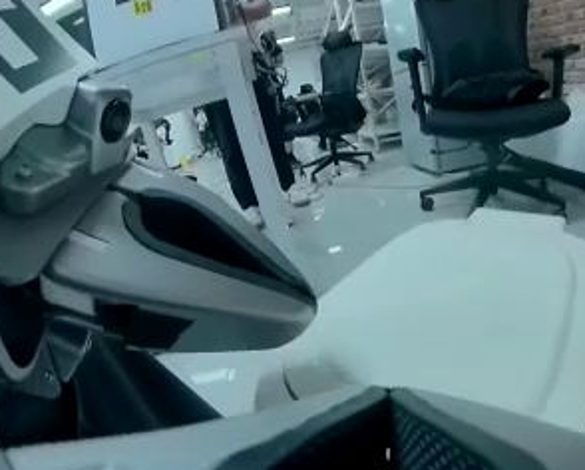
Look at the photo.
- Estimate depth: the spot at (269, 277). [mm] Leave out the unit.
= 142
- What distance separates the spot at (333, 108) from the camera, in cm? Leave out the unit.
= 217.6
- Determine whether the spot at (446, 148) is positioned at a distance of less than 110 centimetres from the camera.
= No.
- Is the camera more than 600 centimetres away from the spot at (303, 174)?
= No.
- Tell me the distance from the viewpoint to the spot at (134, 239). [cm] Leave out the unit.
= 11.1
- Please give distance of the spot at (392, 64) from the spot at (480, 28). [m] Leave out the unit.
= 0.892
